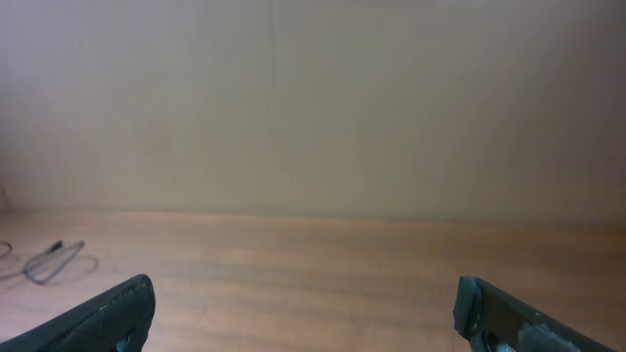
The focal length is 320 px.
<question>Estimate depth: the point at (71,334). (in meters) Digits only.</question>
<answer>0.062</answer>
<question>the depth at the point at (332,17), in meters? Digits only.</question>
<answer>0.546</answer>
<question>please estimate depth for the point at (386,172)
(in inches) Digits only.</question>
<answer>24.1</answer>
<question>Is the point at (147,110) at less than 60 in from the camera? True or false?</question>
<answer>True</answer>
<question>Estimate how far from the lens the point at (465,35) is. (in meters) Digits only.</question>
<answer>0.508</answer>
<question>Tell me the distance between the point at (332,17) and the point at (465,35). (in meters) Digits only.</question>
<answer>0.221</answer>
